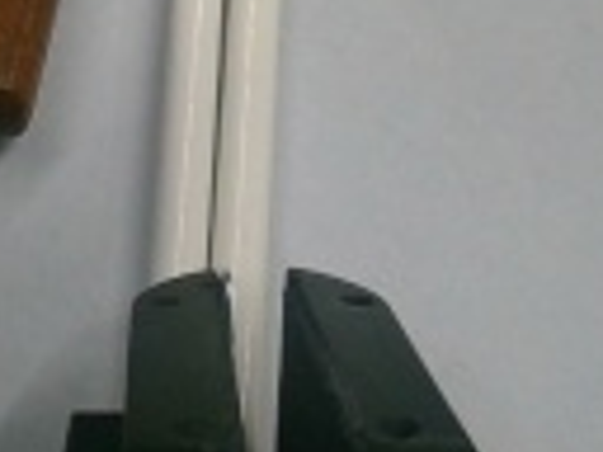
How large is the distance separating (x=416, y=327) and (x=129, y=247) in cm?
3.8

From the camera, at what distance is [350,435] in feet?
0.26

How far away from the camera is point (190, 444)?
0.08 meters

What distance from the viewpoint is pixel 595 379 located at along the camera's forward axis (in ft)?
0.44

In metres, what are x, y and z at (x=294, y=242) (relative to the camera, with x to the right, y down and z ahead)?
(-0.001, 0.002, 0.127)

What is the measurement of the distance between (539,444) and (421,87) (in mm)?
55

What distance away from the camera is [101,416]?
8.8 centimetres

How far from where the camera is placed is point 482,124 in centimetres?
15.3

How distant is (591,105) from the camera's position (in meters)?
0.16

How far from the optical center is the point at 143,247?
127mm

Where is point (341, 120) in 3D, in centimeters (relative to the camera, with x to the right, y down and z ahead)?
(0.5, -1.5, 14.8)

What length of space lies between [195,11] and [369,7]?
2.7 centimetres

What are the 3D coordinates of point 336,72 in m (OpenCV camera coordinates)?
(0.004, -0.022, 0.152)

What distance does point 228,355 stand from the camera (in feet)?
0.29

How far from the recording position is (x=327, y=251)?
13.2 centimetres
